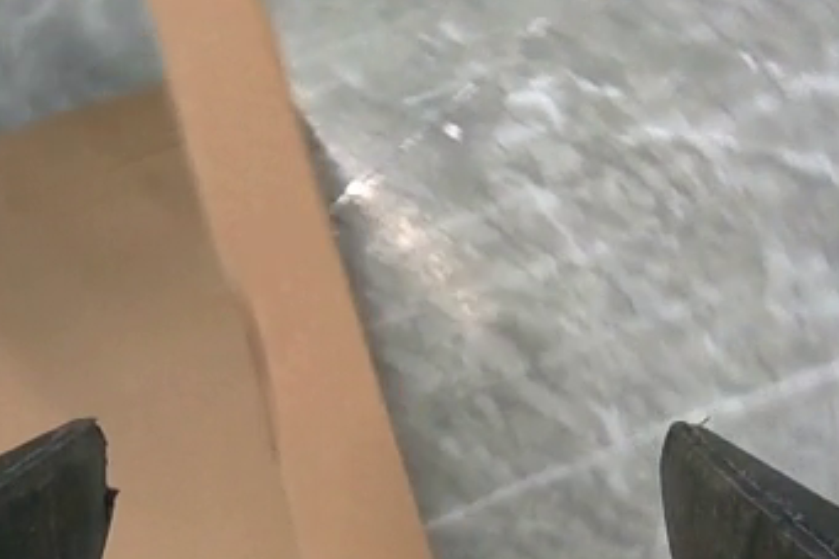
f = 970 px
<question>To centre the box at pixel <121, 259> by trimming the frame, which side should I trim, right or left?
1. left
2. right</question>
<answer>2</answer>
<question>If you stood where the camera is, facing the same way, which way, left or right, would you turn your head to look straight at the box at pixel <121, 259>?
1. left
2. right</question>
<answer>1</answer>
